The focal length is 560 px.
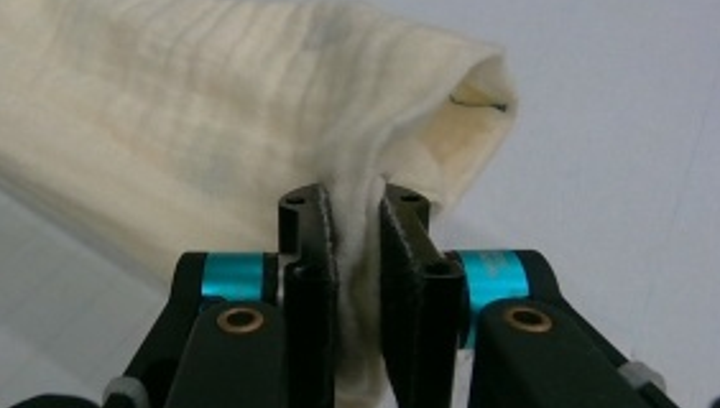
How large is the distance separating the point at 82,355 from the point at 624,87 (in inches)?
9.85

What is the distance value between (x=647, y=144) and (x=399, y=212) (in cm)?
19.0

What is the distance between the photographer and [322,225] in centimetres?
8.8

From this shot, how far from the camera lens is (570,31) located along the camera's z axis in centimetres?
29.3

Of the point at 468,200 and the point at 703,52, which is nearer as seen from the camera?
the point at 468,200

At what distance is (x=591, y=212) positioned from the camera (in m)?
0.22

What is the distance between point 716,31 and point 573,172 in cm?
13.6

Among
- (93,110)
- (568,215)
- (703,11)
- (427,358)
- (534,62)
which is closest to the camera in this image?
(427,358)

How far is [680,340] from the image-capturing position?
18.8 centimetres

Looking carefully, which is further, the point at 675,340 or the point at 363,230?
the point at 675,340

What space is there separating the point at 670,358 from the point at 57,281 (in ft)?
0.66

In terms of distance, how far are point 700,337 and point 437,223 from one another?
8.9cm

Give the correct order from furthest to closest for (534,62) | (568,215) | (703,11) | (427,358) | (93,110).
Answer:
1. (703,11)
2. (534,62)
3. (568,215)
4. (93,110)
5. (427,358)

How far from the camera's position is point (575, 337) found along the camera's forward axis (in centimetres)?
6.8

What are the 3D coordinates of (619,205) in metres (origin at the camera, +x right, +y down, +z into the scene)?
(0.096, 0.001, 0.222)

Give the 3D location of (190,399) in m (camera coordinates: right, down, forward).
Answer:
(-0.017, 0.020, 0.054)

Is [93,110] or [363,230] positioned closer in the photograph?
[363,230]

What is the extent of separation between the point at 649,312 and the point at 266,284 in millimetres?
158

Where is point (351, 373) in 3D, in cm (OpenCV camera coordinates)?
(-0.2, 2.7, 8.9)

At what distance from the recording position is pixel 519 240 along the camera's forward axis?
8.19 inches

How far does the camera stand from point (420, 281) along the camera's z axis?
77 millimetres

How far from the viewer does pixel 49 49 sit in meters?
0.13

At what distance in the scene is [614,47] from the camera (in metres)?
0.29
